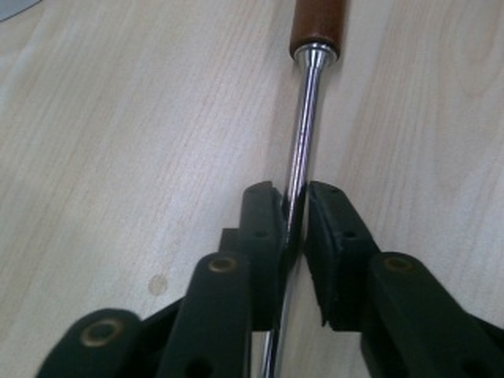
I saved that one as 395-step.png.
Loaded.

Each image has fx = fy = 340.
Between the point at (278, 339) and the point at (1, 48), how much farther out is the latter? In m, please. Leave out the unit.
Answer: 0.030
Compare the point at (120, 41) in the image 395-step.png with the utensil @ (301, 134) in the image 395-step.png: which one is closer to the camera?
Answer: utensil @ (301, 134) in the image 395-step.png
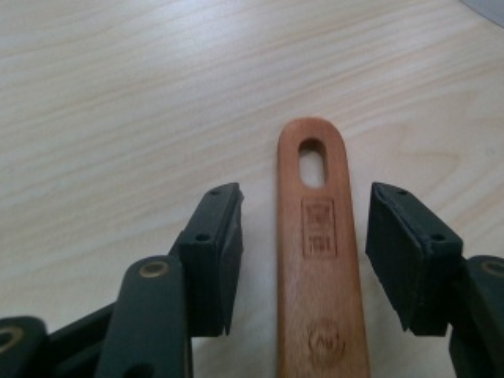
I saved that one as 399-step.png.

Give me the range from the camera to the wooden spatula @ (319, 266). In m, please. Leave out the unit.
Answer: 0.102
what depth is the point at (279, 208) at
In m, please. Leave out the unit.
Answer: 0.111
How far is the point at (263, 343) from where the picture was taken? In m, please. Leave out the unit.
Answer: 0.099
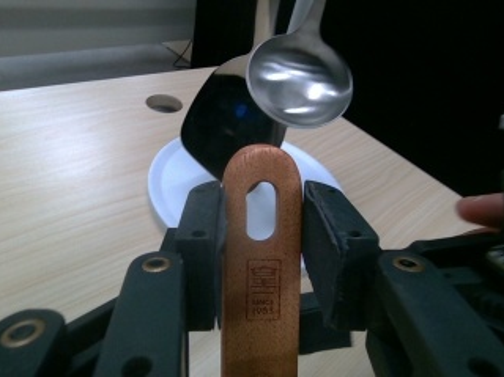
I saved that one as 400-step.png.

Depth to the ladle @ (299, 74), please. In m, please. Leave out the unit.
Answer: 0.217
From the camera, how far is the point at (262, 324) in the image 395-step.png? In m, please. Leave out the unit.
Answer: 0.070
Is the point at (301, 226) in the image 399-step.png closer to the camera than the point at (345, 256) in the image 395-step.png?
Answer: no
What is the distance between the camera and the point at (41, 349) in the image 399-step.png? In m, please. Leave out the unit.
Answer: 0.055
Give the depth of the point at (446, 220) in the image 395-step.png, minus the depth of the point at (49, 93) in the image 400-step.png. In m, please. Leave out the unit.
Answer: -0.286
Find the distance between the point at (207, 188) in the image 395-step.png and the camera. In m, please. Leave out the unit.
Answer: 0.115
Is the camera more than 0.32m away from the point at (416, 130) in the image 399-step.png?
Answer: no
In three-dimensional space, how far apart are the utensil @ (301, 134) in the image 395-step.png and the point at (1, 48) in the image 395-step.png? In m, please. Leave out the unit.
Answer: 0.114
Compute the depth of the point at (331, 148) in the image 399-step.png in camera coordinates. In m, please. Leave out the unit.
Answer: 0.119
